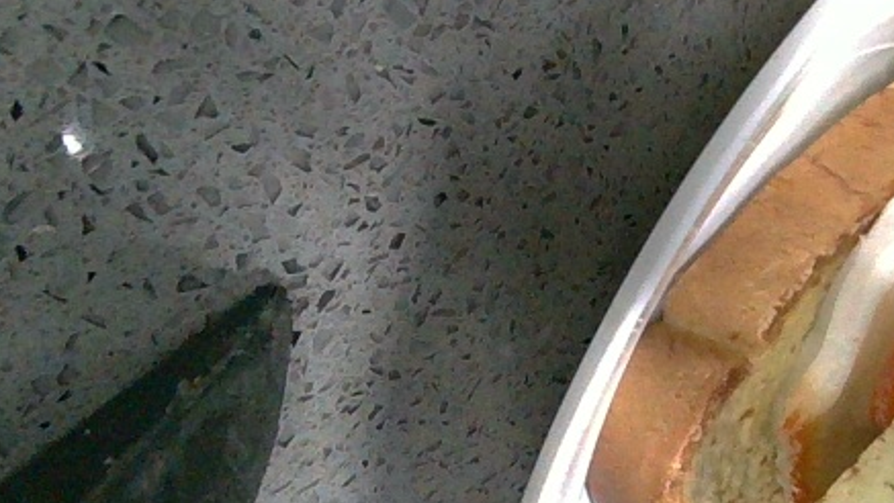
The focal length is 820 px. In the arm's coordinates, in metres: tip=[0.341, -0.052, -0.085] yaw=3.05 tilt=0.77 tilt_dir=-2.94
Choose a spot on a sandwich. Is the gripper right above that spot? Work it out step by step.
Sandwich: pixel (807, 242)
Where the gripper would land: (499, 259)
Error right in the image ~ 0.049 m
Error up in the image ~ -0.004 m
Image right, in the arm's axes = (cos(yaw), sin(yaw)) = (cos(3.05), sin(3.05)) = (-0.996, 0.091)
Image up, in the arm's axes = (-sin(yaw), cos(yaw)) = (-0.091, -0.996)
Move = error right * image right + error up * image up = 0.049 * (-0.996, 0.091) + (-0.004) * (-0.091, -0.996) = (-0.048, 0.008) m
Target = tip + move = (0.341, -0.052) + (-0.048, 0.008) = (0.293, -0.044) m
Length of the move = sqrt((-0.048)**2 + 0.008**2) = 0.049 m
Lined up (within 0.02 m)? 0.049 >= 0.02, so no
